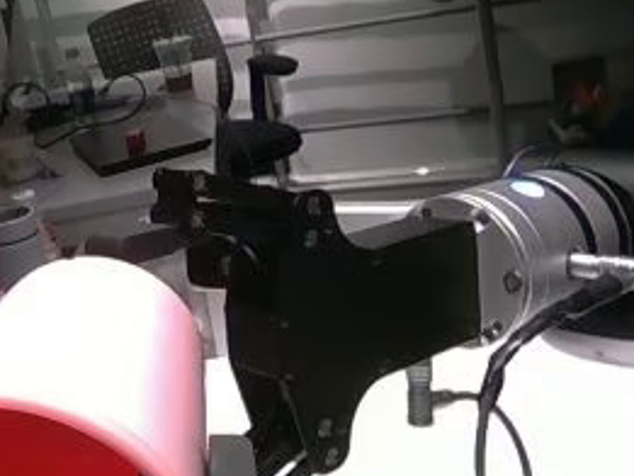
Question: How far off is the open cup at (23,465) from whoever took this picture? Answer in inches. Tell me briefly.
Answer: The open cup at (23,465) has a depth from the camera of 8 inches.

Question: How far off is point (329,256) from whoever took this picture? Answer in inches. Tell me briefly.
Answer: Point (329,256) has a depth from the camera of 12 inches.

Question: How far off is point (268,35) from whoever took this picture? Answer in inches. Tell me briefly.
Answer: Point (268,35) has a depth from the camera of 128 inches.

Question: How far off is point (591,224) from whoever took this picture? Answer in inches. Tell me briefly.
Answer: Point (591,224) has a depth from the camera of 15 inches.

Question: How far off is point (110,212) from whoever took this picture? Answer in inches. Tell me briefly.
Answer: Point (110,212) has a depth from the camera of 60 inches.

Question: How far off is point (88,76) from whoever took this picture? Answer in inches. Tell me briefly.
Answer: Point (88,76) has a depth from the camera of 88 inches.

